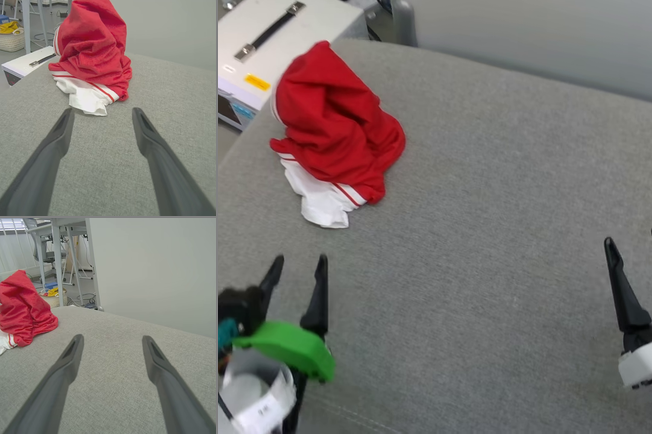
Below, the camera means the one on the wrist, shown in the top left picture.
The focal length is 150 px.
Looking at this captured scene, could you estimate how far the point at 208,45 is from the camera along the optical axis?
1.872 ft

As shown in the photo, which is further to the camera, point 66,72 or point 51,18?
point 51,18

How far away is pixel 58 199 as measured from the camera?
6.03 inches

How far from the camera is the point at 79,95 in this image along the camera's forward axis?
0.731 feet

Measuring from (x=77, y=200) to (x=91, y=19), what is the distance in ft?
0.757

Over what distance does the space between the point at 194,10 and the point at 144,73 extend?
389 mm

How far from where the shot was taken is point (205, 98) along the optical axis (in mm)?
289

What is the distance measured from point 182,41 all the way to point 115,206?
2.092 ft

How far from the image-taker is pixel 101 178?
0.171 m

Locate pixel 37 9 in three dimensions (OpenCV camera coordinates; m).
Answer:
(-1.125, -1.573, 2.175)

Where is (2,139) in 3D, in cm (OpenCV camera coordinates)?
(-14.7, 4.4, 19.2)

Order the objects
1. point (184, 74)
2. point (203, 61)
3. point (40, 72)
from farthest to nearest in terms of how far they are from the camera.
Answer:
point (203, 61) → point (184, 74) → point (40, 72)

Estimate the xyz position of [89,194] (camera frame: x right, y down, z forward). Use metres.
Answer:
(-0.020, 0.094, 0.160)

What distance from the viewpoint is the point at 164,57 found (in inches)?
25.57

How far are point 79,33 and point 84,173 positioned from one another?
0.652 ft

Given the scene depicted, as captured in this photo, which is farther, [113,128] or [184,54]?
[184,54]

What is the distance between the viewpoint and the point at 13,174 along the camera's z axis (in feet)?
0.538

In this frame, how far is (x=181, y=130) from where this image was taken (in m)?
0.228

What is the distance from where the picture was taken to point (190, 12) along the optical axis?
52.2 centimetres

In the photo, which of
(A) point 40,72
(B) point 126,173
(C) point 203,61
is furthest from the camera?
(C) point 203,61

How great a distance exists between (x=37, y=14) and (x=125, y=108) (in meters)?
2.515

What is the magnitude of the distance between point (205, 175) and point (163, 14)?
577mm

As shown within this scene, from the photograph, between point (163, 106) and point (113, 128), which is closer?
point (113, 128)
